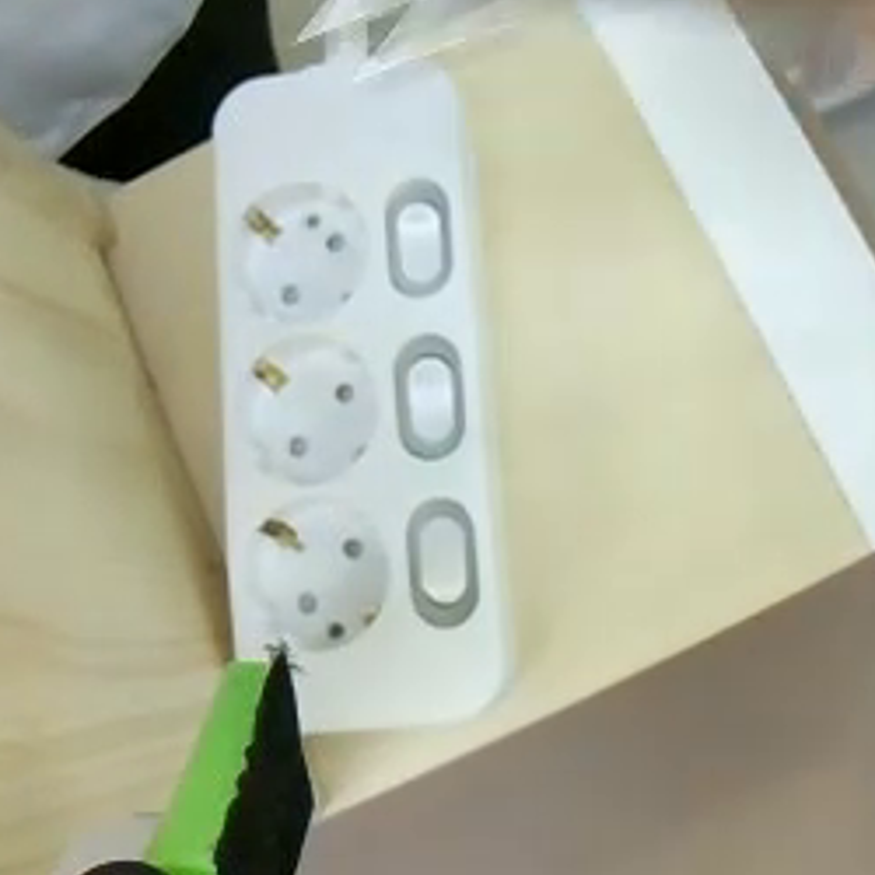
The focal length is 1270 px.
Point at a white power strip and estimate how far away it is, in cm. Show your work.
Position in the image: (355, 393)
Opposite edges: (327, 65), (377, 724)
Size in pixels = sqrt((377 - 327)**2 + (724 - 65)**2) = 661 px
Actual size ~ 17.3 cm
Distance from the camera = focal length * actual size / size in pixels = 1270 * 17.3 / 661 = 33.2 cm
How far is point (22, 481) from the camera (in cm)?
24.7
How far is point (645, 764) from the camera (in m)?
0.384
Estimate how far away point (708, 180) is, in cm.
36.4
